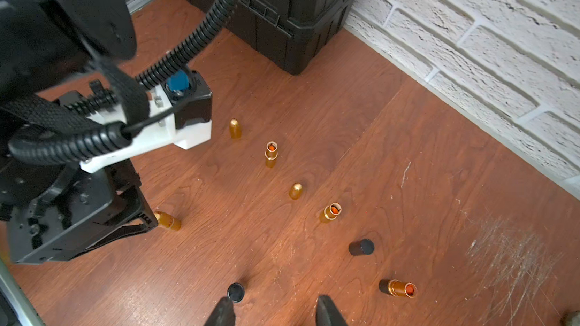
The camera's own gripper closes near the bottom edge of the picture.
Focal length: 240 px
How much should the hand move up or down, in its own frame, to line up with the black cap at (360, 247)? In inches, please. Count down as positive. 5.4
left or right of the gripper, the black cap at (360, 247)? right
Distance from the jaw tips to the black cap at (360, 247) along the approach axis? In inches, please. 7.4
